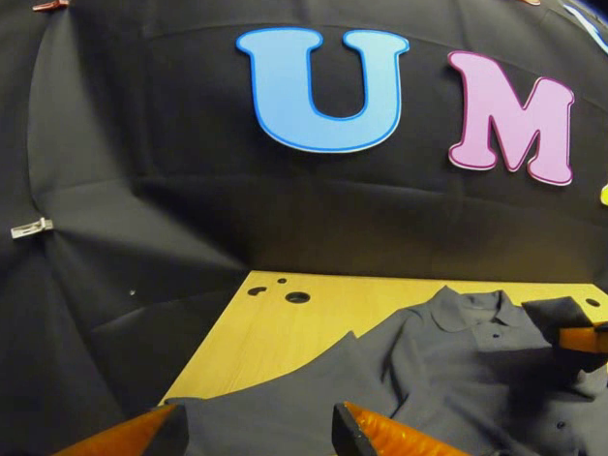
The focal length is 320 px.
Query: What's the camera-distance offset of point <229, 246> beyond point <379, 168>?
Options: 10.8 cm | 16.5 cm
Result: 10.8 cm
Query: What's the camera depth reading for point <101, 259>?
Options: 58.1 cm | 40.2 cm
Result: 58.1 cm
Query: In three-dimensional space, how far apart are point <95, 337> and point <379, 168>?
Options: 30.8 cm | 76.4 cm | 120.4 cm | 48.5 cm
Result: 76.4 cm
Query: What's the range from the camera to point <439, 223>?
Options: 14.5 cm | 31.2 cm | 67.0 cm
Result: 67.0 cm
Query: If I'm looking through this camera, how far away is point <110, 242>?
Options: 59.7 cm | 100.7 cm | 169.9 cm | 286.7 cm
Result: 59.7 cm
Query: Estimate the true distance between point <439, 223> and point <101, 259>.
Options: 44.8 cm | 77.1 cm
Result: 77.1 cm
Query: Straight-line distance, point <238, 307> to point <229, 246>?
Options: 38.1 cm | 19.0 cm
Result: 19.0 cm
